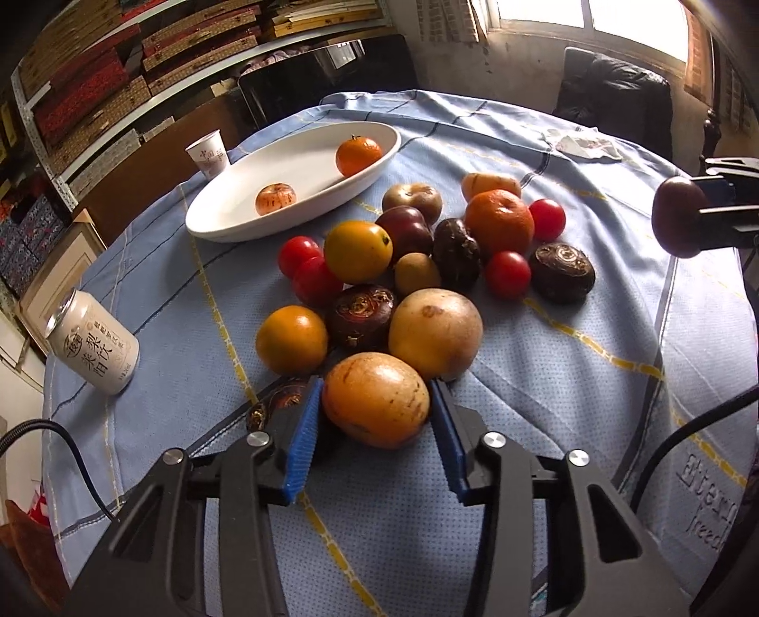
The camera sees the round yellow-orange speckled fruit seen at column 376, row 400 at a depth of ten centimetres.
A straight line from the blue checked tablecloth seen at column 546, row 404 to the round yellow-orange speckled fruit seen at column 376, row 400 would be eight centimetres long.
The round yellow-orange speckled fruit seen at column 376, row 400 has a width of four centimetres.
